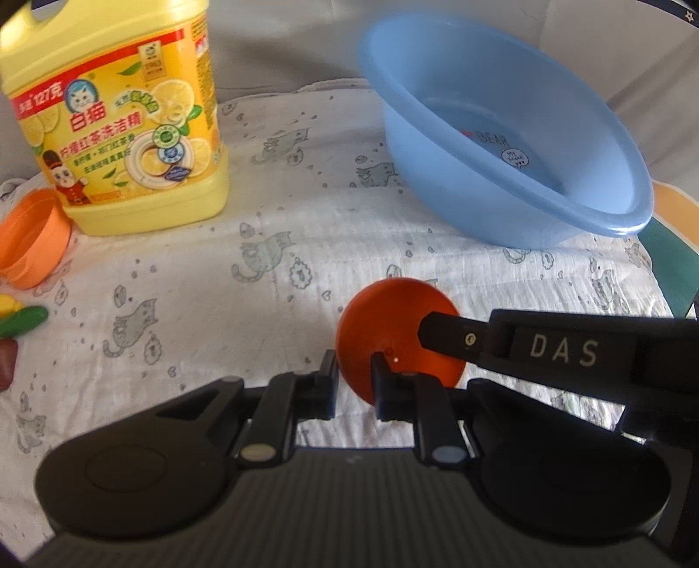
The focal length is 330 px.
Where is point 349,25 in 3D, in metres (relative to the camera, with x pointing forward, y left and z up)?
(0.247, 0.003, 0.250)

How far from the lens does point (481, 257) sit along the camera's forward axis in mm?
227

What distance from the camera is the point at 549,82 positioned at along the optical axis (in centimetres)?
25.0

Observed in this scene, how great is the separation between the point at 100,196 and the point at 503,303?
0.295 metres

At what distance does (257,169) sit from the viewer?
25.0cm

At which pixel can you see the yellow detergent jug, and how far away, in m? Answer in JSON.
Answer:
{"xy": [118, 118], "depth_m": 0.132}

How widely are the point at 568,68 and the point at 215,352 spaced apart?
45.7cm

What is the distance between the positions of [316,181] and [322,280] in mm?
92

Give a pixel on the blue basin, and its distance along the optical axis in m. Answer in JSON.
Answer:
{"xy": [503, 144], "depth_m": 0.300}

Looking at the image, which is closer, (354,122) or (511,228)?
(511,228)

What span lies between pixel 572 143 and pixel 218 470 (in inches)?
14.89

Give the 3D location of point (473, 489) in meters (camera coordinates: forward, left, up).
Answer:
(0.050, -0.023, -0.040)

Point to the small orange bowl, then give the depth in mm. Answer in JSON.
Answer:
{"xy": [389, 332], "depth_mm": 143}

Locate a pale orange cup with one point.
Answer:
(31, 238)

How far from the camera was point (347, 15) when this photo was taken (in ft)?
0.792

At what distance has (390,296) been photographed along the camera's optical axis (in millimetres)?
146

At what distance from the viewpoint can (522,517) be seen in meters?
0.038

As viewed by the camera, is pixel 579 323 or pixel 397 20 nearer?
pixel 579 323

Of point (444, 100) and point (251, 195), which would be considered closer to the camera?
point (251, 195)

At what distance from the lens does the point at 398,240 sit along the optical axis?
227mm

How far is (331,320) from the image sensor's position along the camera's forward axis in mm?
194

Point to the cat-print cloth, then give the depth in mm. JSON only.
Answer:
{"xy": [197, 271], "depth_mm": 199}
